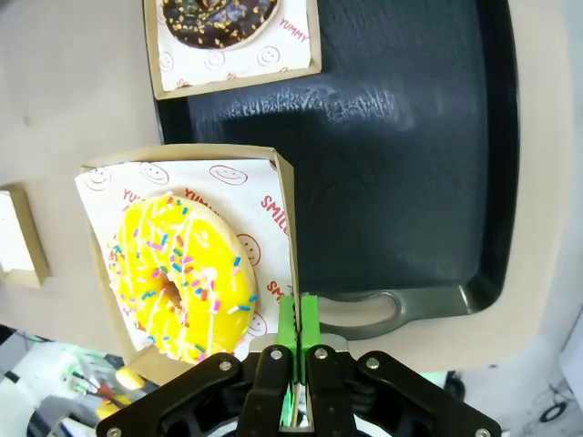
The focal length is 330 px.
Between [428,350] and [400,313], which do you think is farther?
[428,350]

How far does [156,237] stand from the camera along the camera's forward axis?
0.145m

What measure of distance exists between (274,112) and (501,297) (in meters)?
0.288

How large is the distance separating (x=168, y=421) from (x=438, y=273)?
273 mm

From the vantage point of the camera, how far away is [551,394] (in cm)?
144.5

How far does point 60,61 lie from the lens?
26.5 cm

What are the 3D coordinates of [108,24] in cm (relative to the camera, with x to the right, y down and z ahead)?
(-18.0, -19.8, 24.5)

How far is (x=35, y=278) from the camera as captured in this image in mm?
378

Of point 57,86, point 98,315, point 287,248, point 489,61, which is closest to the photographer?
point 287,248

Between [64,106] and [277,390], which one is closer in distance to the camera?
[277,390]

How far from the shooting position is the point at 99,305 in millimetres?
388

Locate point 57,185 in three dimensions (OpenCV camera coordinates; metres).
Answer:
(-0.281, -0.048, 0.324)

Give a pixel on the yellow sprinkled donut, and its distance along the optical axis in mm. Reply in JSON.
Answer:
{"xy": [182, 278], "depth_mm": 146}

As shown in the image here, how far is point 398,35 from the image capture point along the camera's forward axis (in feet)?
0.707

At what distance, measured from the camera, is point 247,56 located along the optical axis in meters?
0.225

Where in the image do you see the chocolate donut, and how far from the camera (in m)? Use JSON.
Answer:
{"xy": [219, 18], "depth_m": 0.195}

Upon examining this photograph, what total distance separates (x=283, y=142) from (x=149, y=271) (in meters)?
0.156

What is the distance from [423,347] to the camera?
12.96 inches

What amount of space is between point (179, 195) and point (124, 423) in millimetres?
104
